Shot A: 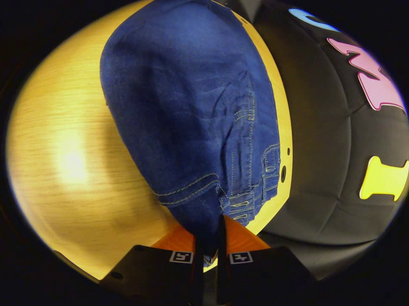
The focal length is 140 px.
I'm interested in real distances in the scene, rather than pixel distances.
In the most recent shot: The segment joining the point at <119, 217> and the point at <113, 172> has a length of 0.044 m.
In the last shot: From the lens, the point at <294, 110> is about 0.420 m away.
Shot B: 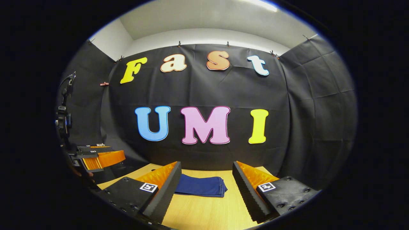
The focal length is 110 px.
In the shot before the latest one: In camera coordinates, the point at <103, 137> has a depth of 0.081 m.
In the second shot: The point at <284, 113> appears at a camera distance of 0.713 m.
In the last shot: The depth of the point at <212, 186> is 0.533 m.
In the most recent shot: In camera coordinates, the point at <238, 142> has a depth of 0.731 m.
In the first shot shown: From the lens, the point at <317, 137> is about 0.351 m away.
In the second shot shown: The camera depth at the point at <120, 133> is 0.747 m.
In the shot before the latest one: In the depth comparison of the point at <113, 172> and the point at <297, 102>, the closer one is the point at <113, 172>.
